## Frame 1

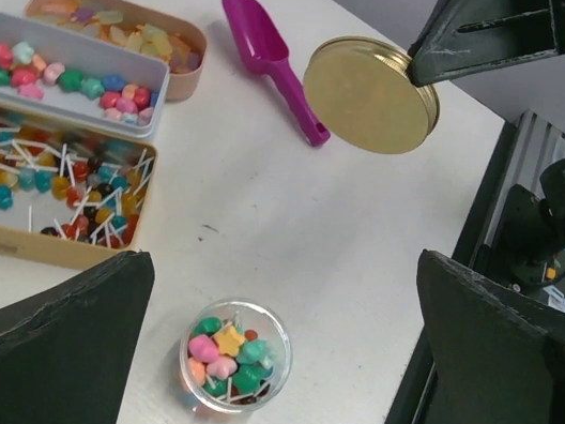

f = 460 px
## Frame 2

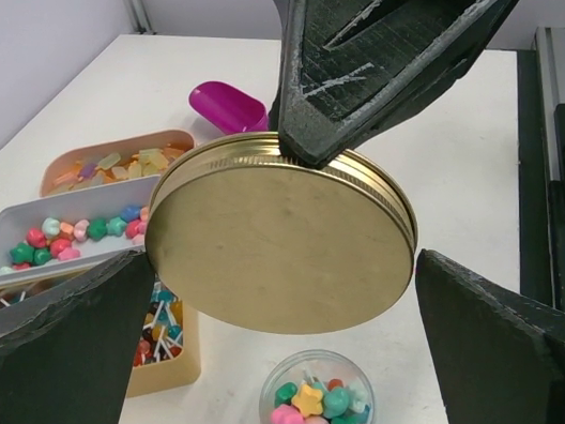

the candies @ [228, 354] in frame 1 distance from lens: 0.36 m.
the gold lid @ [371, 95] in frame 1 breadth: 0.08 m.
